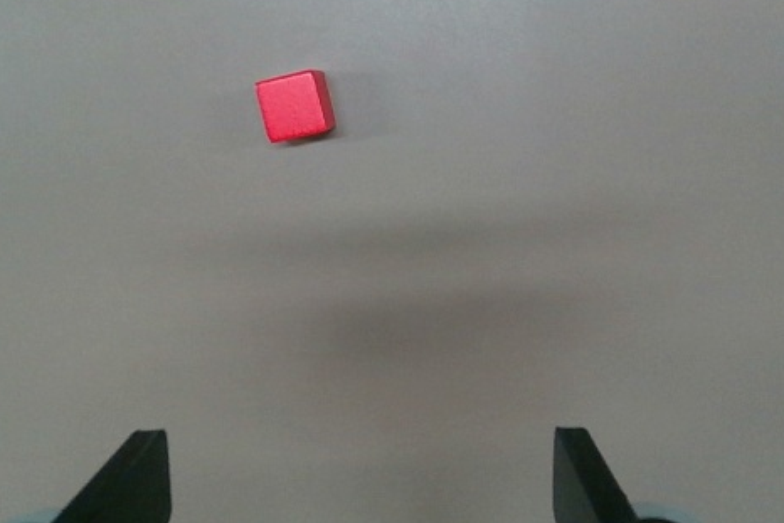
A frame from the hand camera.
[request] Check whether the red block @ (295, 101) lies right of the TCP. Answer yes or no.
[reply] no
[request] What distance along the pointing axis separates the jaws from the red block @ (295, 101)? Use a full sentence.
[reply] Measured along the approach axis, the fingertips are short of the red block @ (295, 101) by 35.5cm.
[request] Please report the up or down distance, in the wrist camera image, between the gripper's pointing line and the red block @ (295, 101). Use a full sentence.
[reply] The up/down move of the end effector in its own frame that lines it up with the red block @ (295, 101) is 10.6cm up.
